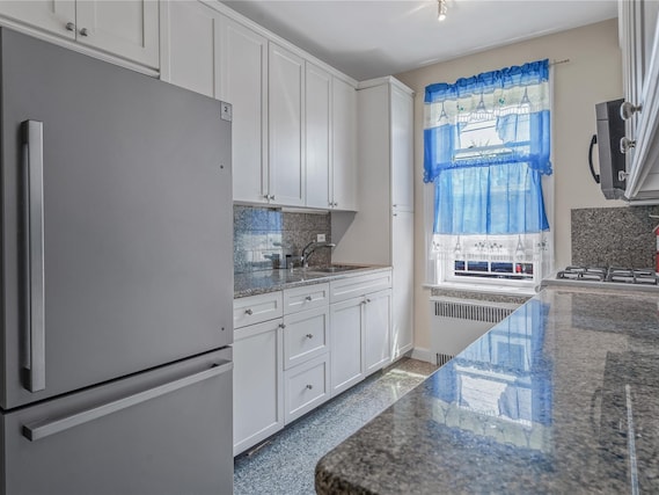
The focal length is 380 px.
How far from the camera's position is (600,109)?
181cm

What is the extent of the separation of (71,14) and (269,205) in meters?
1.44

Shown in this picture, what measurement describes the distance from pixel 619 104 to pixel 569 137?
1.26 metres

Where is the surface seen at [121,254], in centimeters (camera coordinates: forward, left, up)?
(123, 68, -2)

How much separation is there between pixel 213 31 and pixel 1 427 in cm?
201

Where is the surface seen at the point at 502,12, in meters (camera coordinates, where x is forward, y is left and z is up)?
(2.61, -1.18, 1.61)

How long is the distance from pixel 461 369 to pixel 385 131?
2.79 m

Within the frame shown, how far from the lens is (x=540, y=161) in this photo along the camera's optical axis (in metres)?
2.92

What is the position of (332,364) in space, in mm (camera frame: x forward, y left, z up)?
(2559, -22, -790)

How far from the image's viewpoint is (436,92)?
3.39 metres

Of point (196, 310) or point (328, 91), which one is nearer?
point (196, 310)

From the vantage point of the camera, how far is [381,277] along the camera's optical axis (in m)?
3.11

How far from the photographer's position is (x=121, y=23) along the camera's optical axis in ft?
5.42

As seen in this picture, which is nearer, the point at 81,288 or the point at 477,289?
the point at 81,288

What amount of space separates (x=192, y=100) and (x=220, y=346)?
0.99 m

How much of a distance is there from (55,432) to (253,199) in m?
1.55

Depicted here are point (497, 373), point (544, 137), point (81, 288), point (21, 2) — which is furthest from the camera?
point (544, 137)

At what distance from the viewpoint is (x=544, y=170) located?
9.53ft

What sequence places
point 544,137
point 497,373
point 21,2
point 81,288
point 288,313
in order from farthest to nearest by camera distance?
1. point 544,137
2. point 288,313
3. point 21,2
4. point 81,288
5. point 497,373

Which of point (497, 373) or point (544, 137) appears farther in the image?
point (544, 137)

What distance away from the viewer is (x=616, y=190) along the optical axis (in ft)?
6.21

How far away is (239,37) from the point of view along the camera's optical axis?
7.40 ft

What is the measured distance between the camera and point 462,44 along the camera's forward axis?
10.1 feet
